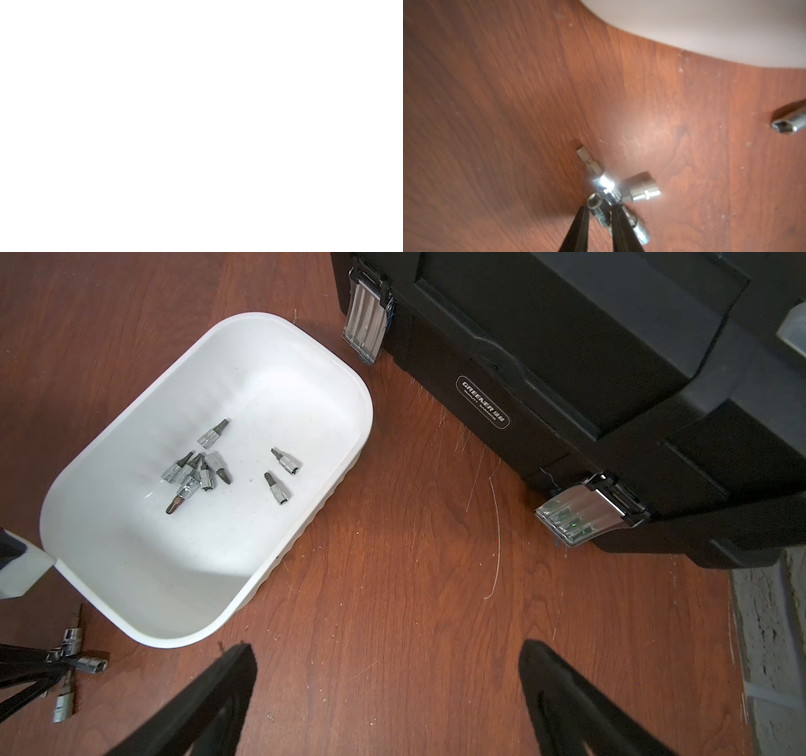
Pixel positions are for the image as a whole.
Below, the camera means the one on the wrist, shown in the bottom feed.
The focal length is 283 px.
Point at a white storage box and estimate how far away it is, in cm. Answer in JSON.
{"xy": [261, 383], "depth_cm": 30.2}
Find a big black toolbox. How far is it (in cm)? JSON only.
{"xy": [567, 383], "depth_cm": 18.1}
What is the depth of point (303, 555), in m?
0.269
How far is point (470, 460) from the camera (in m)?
0.300
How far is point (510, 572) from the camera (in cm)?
27.8
